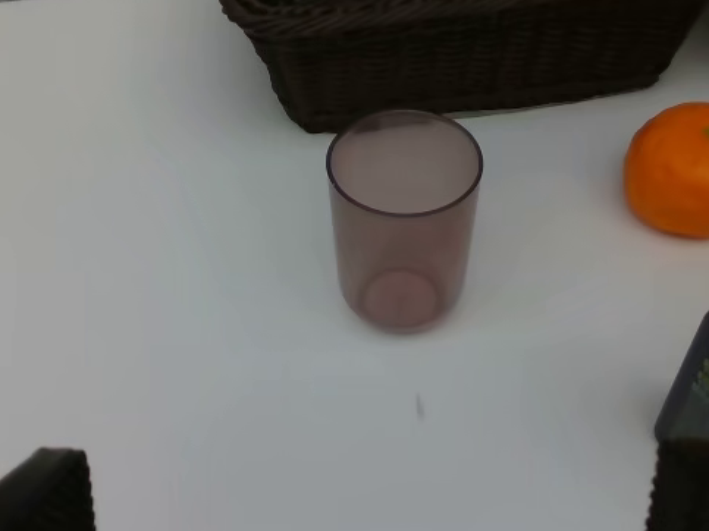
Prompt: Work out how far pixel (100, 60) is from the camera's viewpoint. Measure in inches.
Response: Depth: 23.8in.

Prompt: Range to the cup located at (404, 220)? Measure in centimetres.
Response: Approximately 37.7cm.

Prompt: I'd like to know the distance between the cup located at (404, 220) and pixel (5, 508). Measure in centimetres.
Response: approx 29.2cm

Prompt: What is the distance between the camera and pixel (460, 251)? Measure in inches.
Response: About 16.3in from the camera.

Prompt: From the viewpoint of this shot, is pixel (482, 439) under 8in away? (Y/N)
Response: N

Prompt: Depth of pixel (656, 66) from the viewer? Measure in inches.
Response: About 21.8in from the camera.

